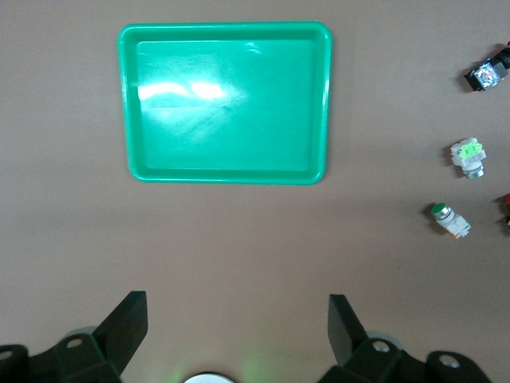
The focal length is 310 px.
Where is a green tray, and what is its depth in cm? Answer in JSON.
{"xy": [227, 103], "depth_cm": 52.3}
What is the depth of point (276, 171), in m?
0.543
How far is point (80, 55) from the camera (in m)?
0.517
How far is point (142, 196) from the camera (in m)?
0.573
